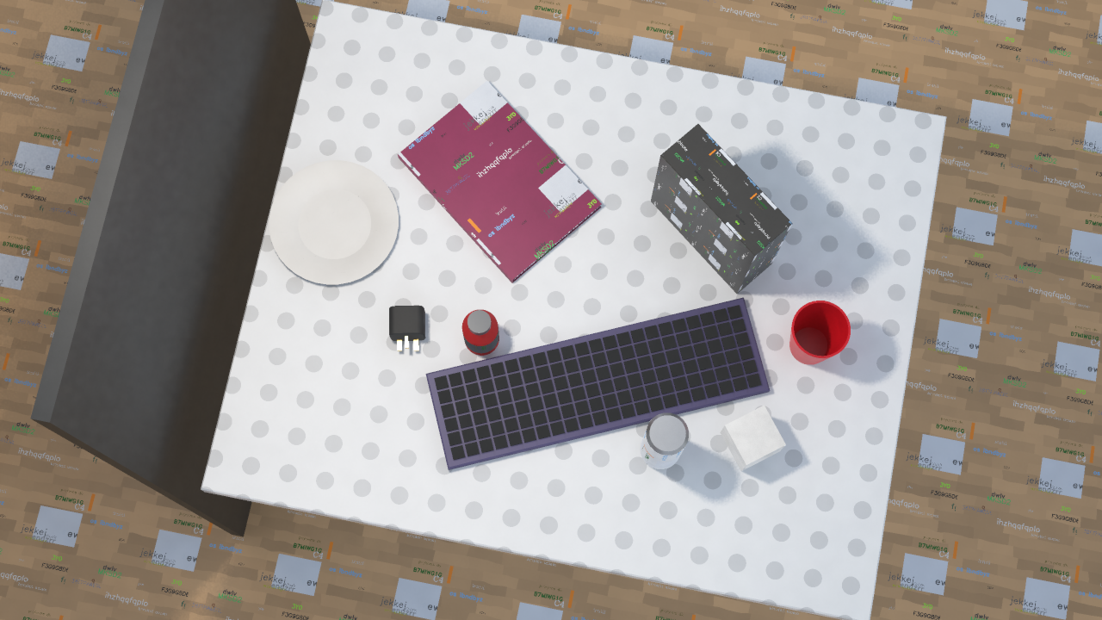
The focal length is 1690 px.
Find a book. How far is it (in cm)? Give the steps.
Location: (499, 181)
Opposite edges: (443, 118), (557, 244)
Span in pixels = √((557 - 443)² + (244 - 118)²) = 170 px
Actual span ≈ 23.6 cm
Distance = focal length × actual span / span in pixels = 1690 × 23.6 / 170 = 234.6 cm
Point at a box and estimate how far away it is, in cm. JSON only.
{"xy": [718, 208], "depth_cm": 208.1}
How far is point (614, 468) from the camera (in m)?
2.20
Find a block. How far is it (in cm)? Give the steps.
Location: (752, 437)
Opposite edges: (729, 450), (775, 426)
Span in pixels = √((775 - 729)² + (450 - 426)²) = 52 px
Actual span ≈ 6.6 cm
Distance = focal length × actual span / span in pixels = 1690 × 6.6 / 52 = 214.5 cm
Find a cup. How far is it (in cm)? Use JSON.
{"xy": [819, 331], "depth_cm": 224.2}
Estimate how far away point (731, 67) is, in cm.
298.0
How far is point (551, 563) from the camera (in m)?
2.78
